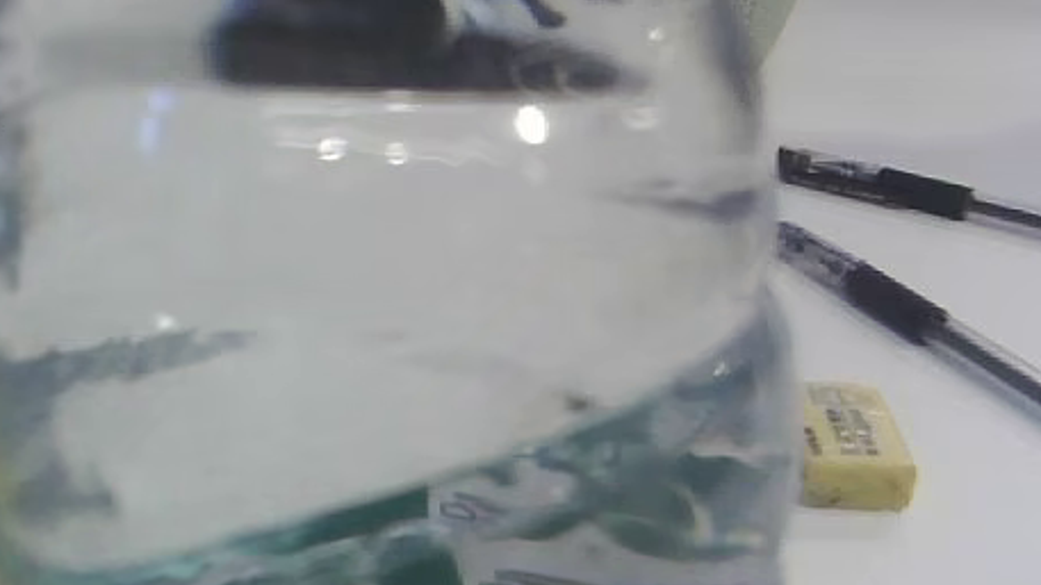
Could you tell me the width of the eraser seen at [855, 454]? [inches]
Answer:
Something like 0.8 inches.
